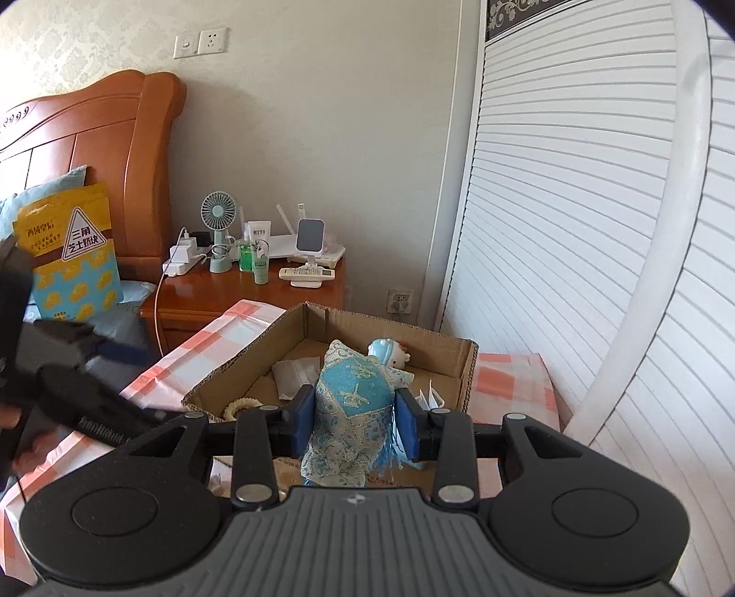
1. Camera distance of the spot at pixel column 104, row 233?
Roughly 62.1 centimetres
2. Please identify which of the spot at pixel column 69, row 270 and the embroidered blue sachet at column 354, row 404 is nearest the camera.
The embroidered blue sachet at column 354, row 404
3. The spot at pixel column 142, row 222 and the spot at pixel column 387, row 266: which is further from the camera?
The spot at pixel column 387, row 266
